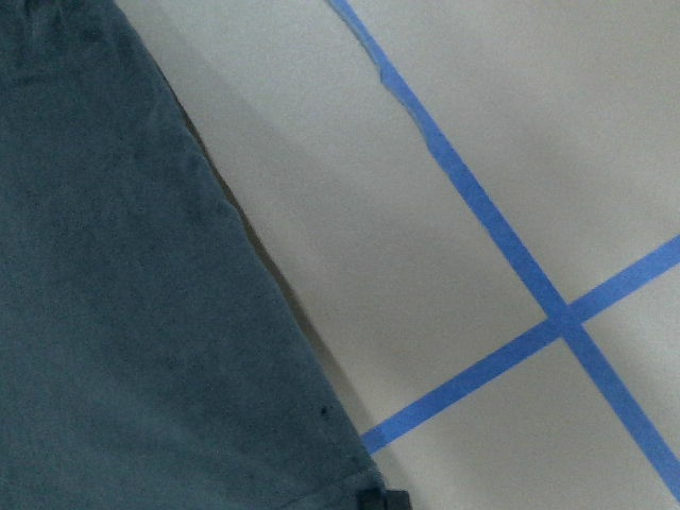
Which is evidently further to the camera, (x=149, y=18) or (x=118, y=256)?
(x=149, y=18)

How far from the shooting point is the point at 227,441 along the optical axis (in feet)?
0.730

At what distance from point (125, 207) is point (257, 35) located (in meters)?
0.114

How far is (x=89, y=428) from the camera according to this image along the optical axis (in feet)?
0.786

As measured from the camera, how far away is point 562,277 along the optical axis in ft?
0.736

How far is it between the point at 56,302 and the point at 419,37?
22.5 cm

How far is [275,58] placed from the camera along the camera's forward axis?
0.848 feet

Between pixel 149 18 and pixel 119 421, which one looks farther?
pixel 149 18

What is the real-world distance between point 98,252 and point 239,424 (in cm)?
11.2

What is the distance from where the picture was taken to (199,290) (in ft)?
0.778

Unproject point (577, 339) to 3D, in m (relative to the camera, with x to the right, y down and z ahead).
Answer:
(0.106, 0.039, 0.221)

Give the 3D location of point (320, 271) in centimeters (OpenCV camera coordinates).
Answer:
(-1.1, 0.9, 24.8)

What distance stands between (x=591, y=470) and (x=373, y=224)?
14.8 centimetres

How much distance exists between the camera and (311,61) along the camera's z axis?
0.254m

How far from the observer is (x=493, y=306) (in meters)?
0.230

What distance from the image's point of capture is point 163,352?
236mm

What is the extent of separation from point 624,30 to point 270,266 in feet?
0.659

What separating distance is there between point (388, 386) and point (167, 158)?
15.8 centimetres

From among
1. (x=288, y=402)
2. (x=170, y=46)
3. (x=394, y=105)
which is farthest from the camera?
(x=170, y=46)

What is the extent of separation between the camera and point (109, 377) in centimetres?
24.0

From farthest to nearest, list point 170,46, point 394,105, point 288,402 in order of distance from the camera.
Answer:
point 170,46, point 394,105, point 288,402

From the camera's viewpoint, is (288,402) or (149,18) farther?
(149,18)

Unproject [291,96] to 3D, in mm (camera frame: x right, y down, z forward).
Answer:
(-26, -82, 256)
